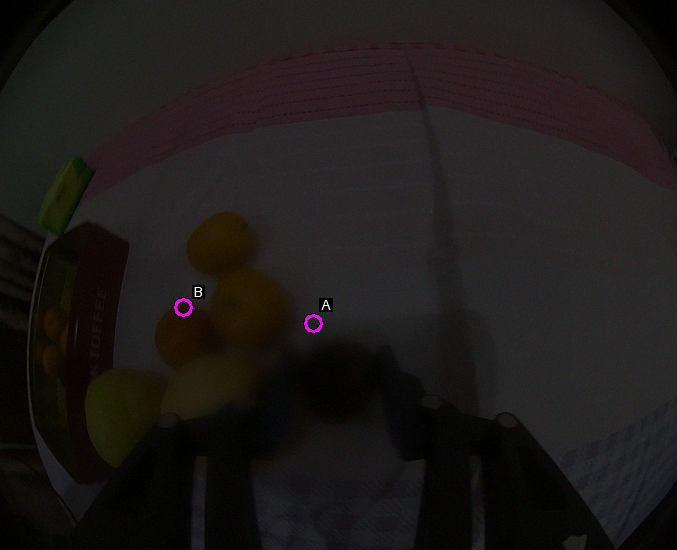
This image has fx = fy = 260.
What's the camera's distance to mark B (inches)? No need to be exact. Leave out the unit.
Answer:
5
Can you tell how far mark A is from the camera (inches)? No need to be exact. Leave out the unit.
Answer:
5
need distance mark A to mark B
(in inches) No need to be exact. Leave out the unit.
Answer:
3
